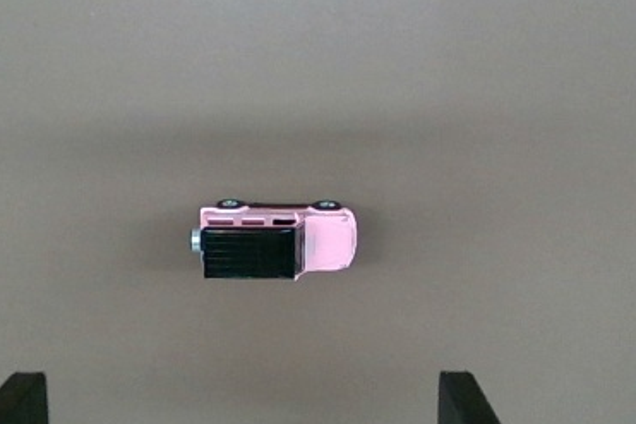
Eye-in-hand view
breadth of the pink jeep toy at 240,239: 55 mm.
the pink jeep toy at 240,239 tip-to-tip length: 127 mm.
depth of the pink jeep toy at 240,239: 501 mm.
